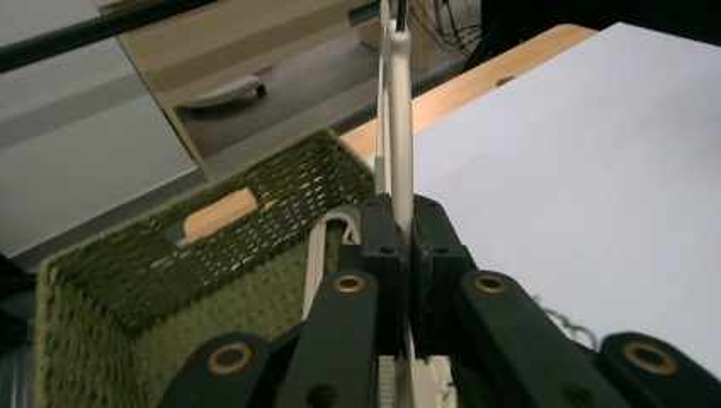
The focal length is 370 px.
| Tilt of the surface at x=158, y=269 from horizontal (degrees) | 90 |
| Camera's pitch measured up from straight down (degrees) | 45 |
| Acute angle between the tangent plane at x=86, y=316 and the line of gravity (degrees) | 2 |
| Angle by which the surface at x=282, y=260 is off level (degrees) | 5 |
